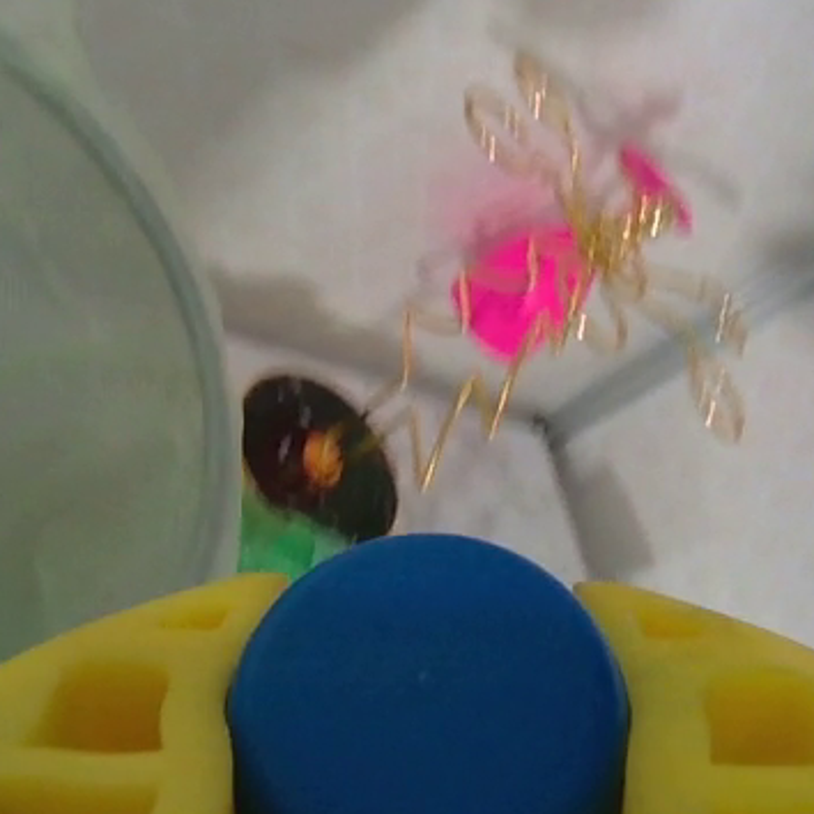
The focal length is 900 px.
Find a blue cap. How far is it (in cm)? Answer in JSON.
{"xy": [428, 709], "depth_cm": 6.6}
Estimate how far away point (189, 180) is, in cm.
59.3
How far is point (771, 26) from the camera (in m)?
0.59
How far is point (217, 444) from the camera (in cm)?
24.5
